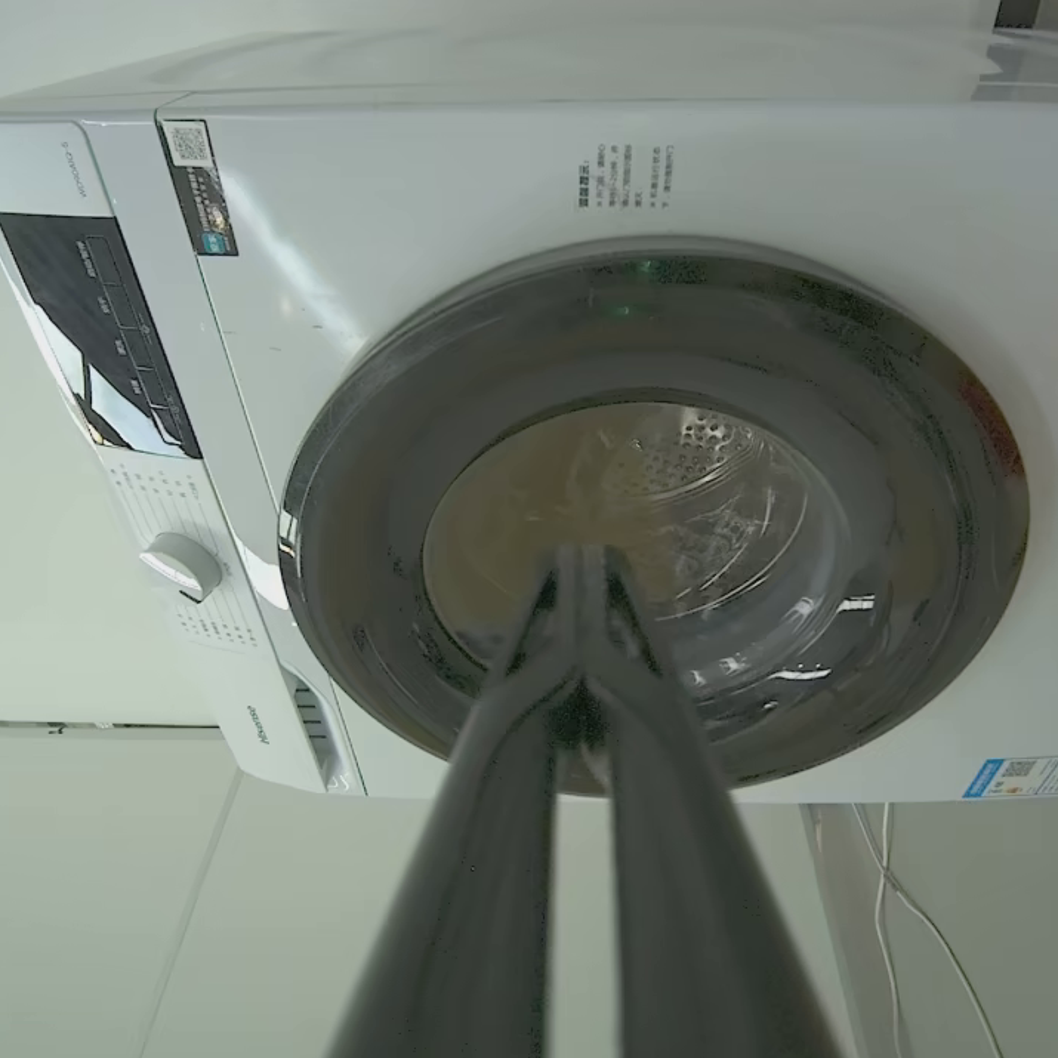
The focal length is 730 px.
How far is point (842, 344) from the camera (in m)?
0.389
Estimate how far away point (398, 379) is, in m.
0.402
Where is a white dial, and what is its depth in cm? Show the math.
Pixel: (172, 557)
Opposite edges: (155, 540), (214, 588)
Size in pixels = √((214 - 155)² + (588 - 540)²) = 76 px
Physical size ≈ 5.3 cm
Depth = focal length · physical size / size in pixels = 730 · 5.3 / 76 = 50.9 cm
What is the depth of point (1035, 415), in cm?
46.5
